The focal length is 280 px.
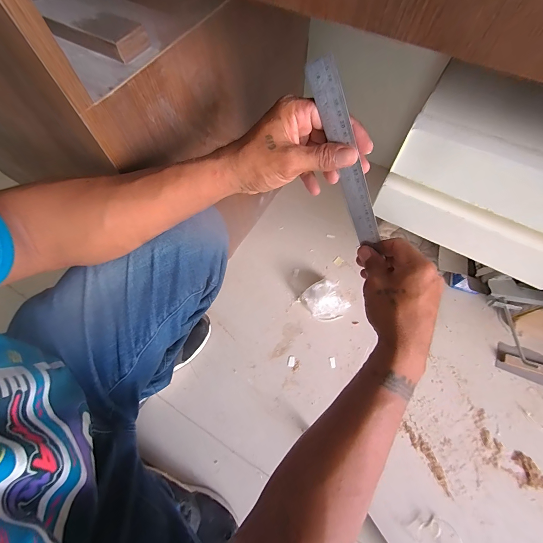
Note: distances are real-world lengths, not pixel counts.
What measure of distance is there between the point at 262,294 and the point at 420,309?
0.479 meters

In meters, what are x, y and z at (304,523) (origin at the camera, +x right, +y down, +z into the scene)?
(0.028, 0.214, 0.241)

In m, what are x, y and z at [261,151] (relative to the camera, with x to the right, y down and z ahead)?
(-0.010, -0.117, 0.275)

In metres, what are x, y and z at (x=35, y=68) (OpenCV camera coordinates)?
(-0.201, -0.172, 0.242)

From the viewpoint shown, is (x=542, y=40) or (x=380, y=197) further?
(x=380, y=197)

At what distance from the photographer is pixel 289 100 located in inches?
10.73

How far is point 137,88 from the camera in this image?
1.011 ft

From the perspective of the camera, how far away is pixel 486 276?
0.638 metres

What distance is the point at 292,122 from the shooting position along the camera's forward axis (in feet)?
0.903

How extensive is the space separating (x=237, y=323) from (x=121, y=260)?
1.313 feet

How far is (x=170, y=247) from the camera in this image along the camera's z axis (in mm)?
336

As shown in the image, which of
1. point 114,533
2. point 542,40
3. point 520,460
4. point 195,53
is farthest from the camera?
point 520,460

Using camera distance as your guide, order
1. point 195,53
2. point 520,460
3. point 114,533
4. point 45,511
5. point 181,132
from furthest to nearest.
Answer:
1. point 520,460
2. point 181,132
3. point 195,53
4. point 114,533
5. point 45,511

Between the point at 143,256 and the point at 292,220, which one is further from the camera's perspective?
the point at 292,220

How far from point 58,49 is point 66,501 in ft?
1.282

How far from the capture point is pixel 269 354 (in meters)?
0.665

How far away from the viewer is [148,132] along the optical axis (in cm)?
34.9

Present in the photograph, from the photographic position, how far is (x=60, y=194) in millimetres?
280

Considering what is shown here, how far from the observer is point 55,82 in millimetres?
246

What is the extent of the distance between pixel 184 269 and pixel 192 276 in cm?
1.6

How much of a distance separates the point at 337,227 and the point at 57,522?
2.506 feet

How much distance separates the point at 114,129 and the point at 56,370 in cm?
27.1

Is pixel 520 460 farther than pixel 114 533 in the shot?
Yes
